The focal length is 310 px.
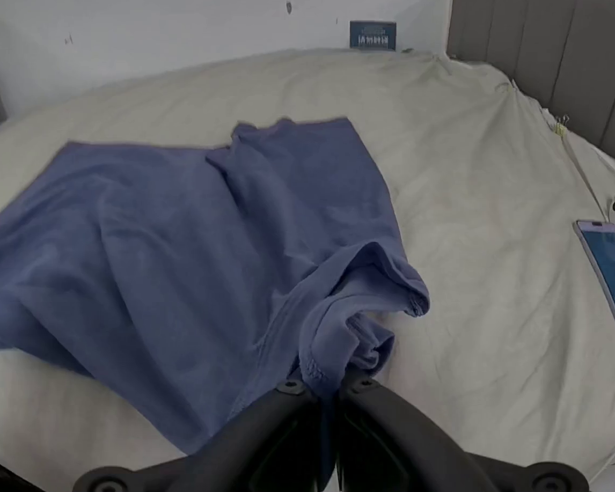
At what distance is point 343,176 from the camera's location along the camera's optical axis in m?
0.319

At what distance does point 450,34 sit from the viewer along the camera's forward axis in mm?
817

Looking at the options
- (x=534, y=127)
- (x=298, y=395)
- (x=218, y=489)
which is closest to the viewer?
(x=218, y=489)

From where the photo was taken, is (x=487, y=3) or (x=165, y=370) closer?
(x=165, y=370)

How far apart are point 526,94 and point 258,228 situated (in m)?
0.645

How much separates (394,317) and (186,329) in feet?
0.491

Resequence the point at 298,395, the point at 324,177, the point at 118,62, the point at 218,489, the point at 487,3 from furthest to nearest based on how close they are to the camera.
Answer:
the point at 118,62 → the point at 487,3 → the point at 324,177 → the point at 298,395 → the point at 218,489

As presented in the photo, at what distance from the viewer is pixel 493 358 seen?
0.180 metres

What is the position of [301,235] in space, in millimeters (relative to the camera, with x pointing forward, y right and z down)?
(250, -5, -9)

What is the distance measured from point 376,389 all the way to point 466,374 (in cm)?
13.4

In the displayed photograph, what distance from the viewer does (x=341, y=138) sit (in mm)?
373

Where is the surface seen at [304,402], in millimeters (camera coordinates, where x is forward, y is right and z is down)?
(82, -2, 45)

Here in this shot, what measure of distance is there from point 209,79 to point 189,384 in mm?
774

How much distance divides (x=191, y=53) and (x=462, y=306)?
125.7cm

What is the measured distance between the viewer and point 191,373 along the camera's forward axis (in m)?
0.183

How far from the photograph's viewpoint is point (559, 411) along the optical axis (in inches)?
5.62

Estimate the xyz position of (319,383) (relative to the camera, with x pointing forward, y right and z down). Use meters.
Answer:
(0.097, 0.004, 0.047)

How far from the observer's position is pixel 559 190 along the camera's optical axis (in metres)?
0.295

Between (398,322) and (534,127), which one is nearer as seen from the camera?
(398,322)

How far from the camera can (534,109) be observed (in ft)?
1.378

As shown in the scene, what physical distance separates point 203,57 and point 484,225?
118.7 centimetres

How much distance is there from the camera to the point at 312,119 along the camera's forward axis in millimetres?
448

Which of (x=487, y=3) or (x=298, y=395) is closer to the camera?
(x=298, y=395)
